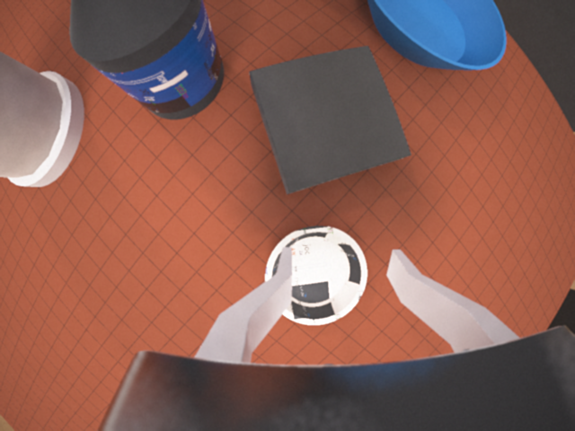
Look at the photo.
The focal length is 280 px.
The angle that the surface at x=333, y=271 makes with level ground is 0°.
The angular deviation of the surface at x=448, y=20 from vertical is 90°.
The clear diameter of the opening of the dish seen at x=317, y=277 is 2 inches.
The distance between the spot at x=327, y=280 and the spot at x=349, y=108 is 4 inches.
